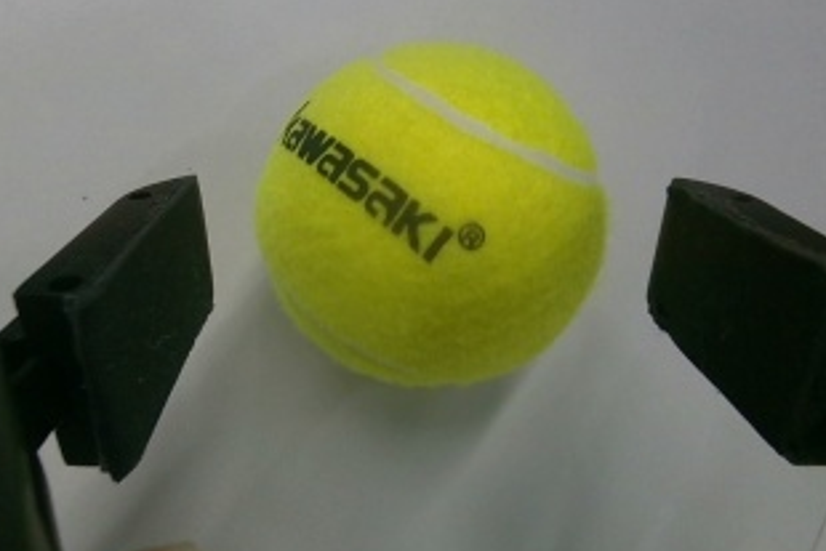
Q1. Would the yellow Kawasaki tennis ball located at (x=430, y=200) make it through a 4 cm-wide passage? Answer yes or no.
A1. no

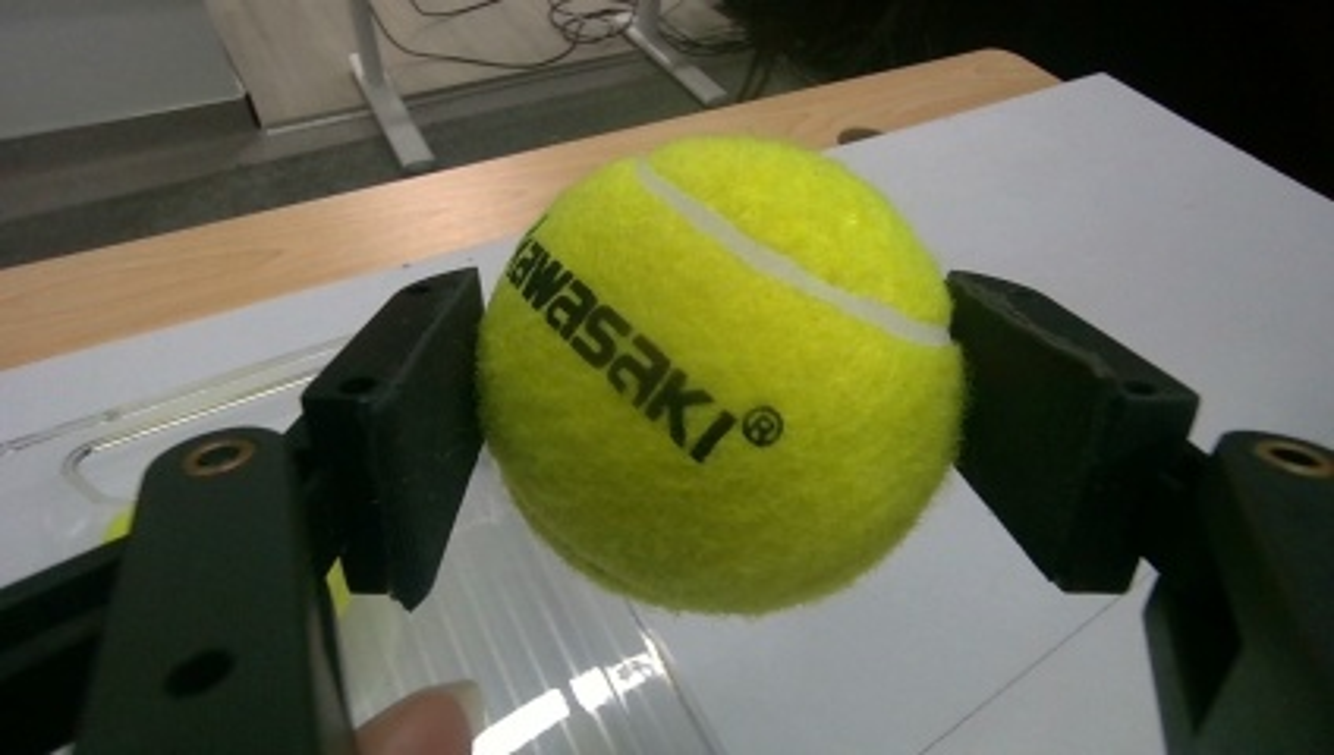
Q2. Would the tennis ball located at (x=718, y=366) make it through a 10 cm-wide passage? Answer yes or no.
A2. yes

